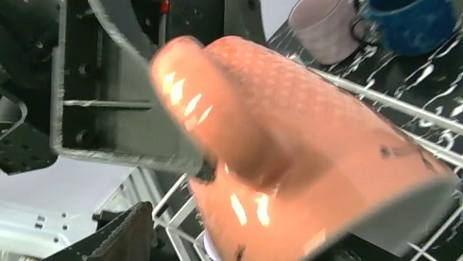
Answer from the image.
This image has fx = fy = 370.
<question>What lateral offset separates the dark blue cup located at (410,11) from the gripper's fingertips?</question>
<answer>Right 21.8 centimetres</answer>
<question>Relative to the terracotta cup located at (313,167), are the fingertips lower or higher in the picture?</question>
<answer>Lower</answer>
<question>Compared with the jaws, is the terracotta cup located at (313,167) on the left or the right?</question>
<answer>Right</answer>
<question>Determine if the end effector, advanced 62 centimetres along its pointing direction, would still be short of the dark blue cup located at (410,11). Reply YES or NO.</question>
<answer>NO</answer>
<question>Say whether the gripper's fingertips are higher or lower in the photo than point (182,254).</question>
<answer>Higher</answer>
